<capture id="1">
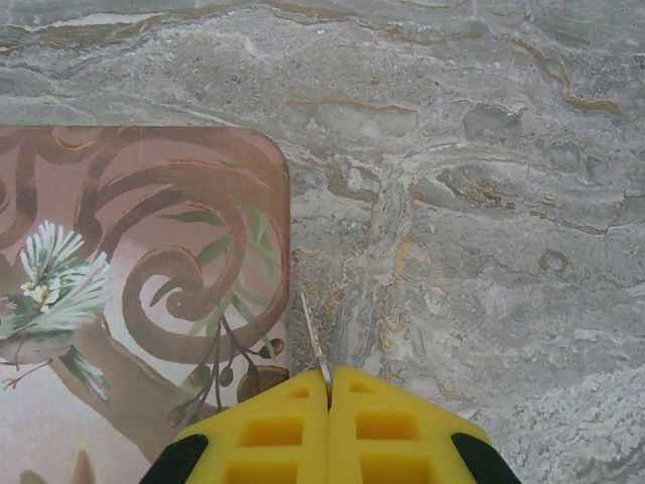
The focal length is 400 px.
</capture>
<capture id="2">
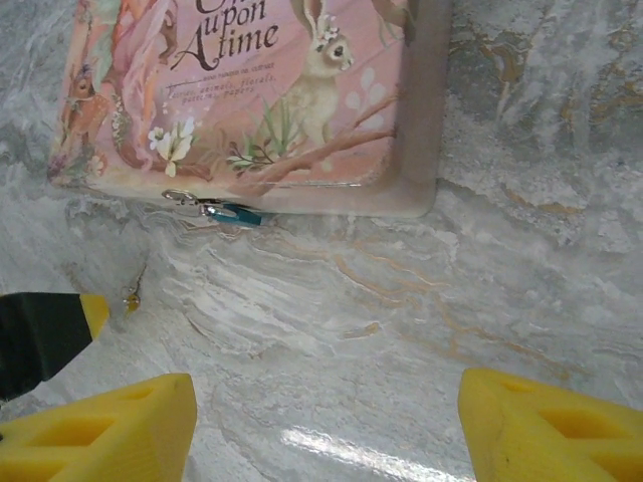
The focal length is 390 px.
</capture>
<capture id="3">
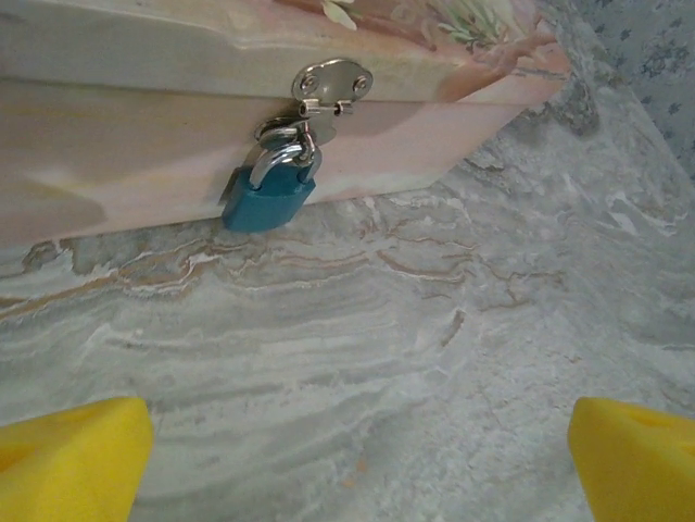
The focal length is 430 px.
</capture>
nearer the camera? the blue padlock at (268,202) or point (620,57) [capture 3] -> Should be the blue padlock at (268,202).
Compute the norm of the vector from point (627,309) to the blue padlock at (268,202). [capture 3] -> I'd say 10.9 inches.
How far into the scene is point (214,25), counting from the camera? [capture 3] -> Looks like 3.0 inches.
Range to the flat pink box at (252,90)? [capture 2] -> About 7.3 inches.
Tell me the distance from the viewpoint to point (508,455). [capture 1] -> I'd estimate 6.7 inches.
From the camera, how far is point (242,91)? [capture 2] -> 7.4 inches or so.
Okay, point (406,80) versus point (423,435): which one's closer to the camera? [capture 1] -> Point (423,435) is nearer the lens.
